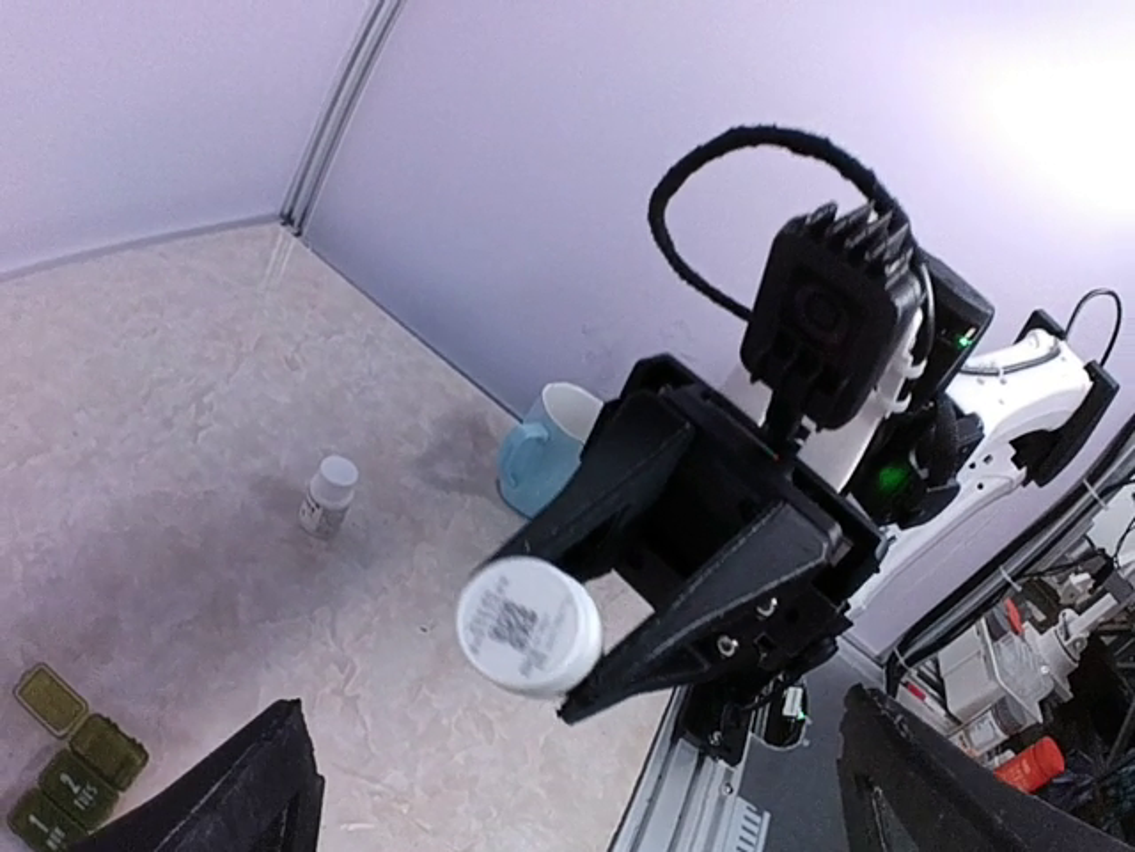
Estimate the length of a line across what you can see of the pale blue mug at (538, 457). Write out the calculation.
Real size ≈ 12.5 cm
Opposite edges: (508, 502), (583, 390)
Size in the image = √((583 − 508)² + (502 − 390)²) = 135 px
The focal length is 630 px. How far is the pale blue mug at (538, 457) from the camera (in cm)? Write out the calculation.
Distance from the camera = focal length × real size / size in the image = 630 × 12.5 / 135 = 58.3 cm
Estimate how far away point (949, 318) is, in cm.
19.9
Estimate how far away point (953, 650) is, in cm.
77.0
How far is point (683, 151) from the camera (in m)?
0.607
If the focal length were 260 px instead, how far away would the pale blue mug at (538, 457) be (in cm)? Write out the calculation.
Distance from the camera = focal length × real size / size in the image = 260 × 12.5 / 135 = 24.1 cm
